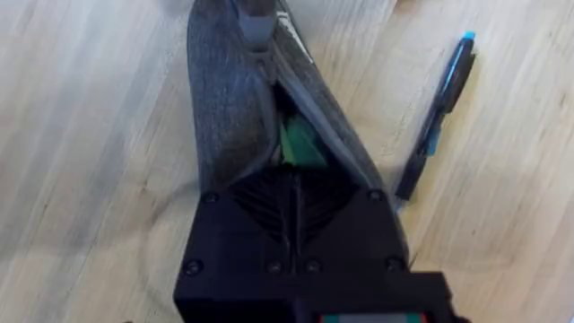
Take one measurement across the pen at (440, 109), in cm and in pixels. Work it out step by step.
Real span ≈ 13.3 cm
Edge pixels: (402, 199), (474, 33)
Span in the image = √((474 - 402)² + (199 - 33)²) = 181 px
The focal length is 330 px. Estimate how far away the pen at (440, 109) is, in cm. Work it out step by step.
Distance = focal length · real span / span in the image = 330 · 13.3 / 181 = 24.2 cm
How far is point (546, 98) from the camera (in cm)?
25.1
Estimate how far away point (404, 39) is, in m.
0.250
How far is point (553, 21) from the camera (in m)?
0.251
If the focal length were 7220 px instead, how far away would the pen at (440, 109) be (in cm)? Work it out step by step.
Distance = focal length · real span / span in the image = 7220 · 13.3 / 181 = 530.5 cm
